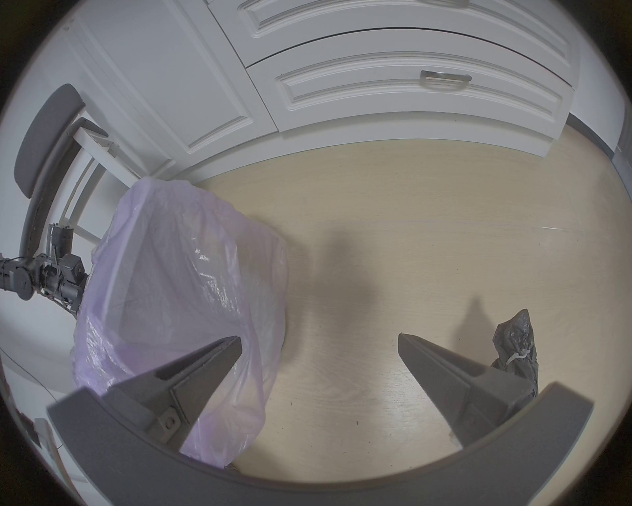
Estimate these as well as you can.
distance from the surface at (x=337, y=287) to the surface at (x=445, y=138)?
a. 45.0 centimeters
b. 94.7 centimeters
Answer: a.
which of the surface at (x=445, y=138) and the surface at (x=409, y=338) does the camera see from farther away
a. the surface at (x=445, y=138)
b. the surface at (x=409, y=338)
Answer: a.
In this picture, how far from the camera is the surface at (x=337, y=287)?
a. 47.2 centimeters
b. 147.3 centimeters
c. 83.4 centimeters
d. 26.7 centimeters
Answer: d.
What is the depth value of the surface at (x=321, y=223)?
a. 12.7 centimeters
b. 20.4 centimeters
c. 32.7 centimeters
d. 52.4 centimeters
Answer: c.
